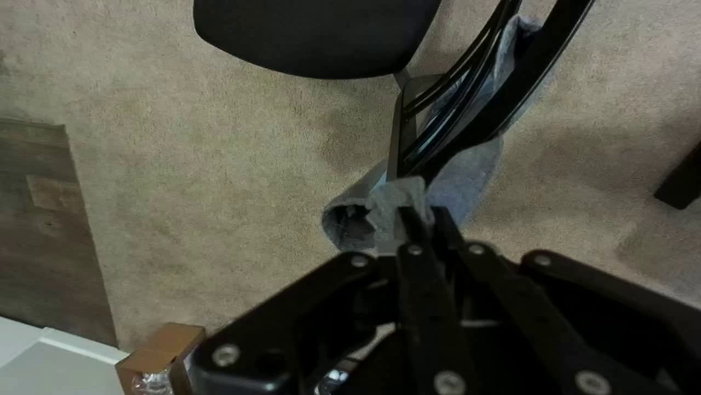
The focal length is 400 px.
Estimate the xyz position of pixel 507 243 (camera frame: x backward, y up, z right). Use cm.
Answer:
(-123.1, -13.9, 47.4)

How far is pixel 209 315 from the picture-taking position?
1738 millimetres

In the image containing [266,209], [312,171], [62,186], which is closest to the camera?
[312,171]

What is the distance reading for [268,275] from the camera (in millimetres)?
1558

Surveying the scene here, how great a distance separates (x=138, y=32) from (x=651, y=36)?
1.466 m

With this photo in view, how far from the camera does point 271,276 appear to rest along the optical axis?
61.18 inches

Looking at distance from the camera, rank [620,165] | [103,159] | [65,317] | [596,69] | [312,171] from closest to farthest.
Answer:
[596,69] < [620,165] < [312,171] < [103,159] < [65,317]

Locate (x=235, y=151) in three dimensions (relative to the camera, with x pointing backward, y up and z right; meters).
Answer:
(-1.389, 0.164, -0.408)

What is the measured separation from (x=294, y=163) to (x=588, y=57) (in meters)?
0.881

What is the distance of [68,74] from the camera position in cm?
147.2

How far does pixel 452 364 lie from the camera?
0.239 feet

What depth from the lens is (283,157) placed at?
4.409ft

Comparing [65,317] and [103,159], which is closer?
[103,159]

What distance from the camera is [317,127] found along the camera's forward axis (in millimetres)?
1268

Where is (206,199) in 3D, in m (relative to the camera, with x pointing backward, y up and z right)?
(-1.503, -0.004, -0.549)

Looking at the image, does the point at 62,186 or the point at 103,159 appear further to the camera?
the point at 62,186

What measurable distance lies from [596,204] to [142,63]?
1.493 m

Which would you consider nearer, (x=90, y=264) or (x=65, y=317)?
(x=90, y=264)

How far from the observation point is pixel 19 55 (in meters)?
1.507

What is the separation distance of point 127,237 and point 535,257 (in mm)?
1882

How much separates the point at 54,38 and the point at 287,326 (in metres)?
1.799

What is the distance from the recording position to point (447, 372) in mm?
71

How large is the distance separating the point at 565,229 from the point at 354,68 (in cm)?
82.8
